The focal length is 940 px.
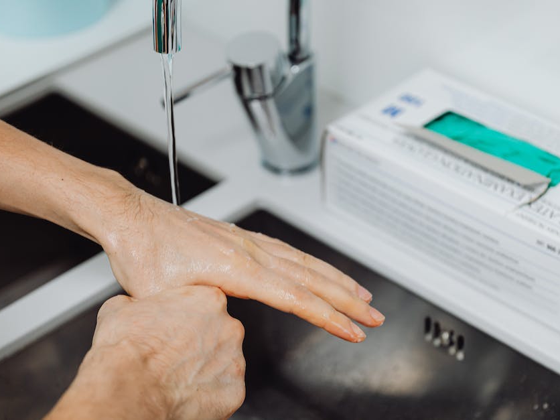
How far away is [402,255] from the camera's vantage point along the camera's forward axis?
1.02 m

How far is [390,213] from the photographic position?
3.28 feet

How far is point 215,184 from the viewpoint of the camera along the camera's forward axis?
117 centimetres

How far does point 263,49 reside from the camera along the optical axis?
1027mm

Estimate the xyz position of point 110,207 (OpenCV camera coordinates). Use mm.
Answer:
(-154, -2, 857)

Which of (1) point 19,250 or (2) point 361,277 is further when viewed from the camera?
(1) point 19,250

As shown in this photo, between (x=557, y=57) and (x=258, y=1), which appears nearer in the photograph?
(x=557, y=57)

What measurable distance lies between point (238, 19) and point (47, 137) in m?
0.31

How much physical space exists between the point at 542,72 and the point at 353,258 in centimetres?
29

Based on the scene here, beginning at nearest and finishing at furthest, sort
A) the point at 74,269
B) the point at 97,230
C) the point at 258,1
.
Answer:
the point at 97,230 < the point at 74,269 < the point at 258,1

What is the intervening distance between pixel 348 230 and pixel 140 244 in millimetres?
294

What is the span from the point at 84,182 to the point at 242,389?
24cm

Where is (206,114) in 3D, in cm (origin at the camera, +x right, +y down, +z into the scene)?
(-10, -13, 125)

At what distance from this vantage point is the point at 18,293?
4.52ft

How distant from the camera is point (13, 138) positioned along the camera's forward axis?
91 centimetres

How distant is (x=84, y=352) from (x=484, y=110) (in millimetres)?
505

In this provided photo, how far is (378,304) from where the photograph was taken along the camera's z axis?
3.42 feet

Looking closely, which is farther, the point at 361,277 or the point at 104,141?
the point at 104,141

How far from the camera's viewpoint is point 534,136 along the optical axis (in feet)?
3.18

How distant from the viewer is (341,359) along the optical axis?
3.51ft

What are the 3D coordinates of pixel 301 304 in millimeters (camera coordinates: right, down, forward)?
(18, 80, 795)

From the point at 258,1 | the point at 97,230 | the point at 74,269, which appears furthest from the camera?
the point at 258,1

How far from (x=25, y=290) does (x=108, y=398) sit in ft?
2.40
